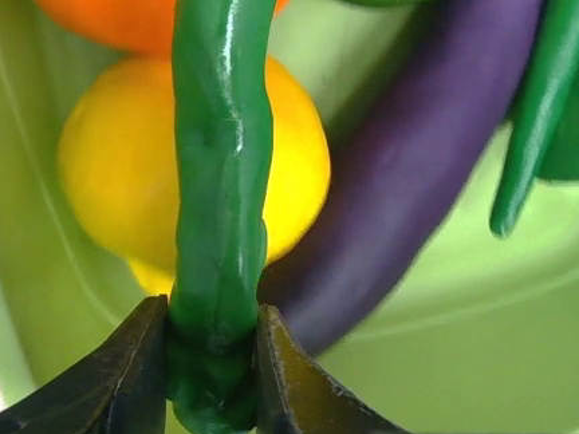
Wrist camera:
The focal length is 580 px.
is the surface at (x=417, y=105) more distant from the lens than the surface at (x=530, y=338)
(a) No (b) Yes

a

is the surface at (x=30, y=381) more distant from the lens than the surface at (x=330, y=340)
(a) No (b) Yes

a

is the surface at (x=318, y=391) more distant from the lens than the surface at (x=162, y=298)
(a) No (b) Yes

a

